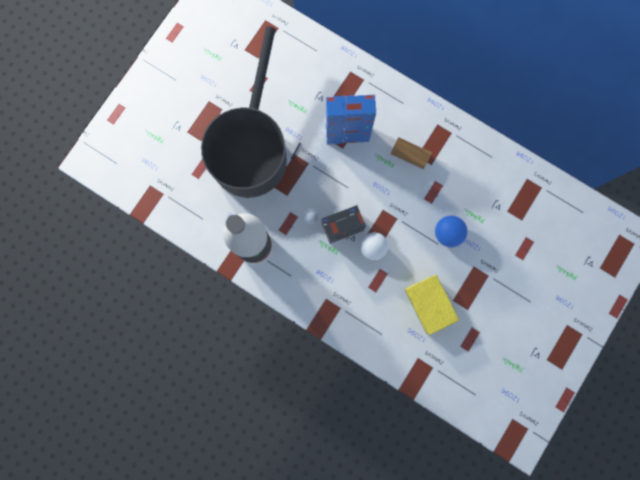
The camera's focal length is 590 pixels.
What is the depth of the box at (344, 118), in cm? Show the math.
True span ≈ 9.4 cm
Edges: (326, 120), (375, 117)
Apparent span = √((375 − 326)² + (120 − 117)²) = 49 px
Distance from the camera = focal length × true span ÷ apparent span = 590 × 9.4 ÷ 49 = 113.2 cm
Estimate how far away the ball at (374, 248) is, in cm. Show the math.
True span ≈ 5.3 cm
Edges: (374, 233), (374, 259)
Apparent span = 259 − 233 = 26 px
Distance from the camera = focal length × true span ÷ apparent span = 590 × 5.3 ÷ 26 = 120.3 cm
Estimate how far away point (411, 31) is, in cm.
173.9
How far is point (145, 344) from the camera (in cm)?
190.5
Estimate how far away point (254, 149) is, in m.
1.266
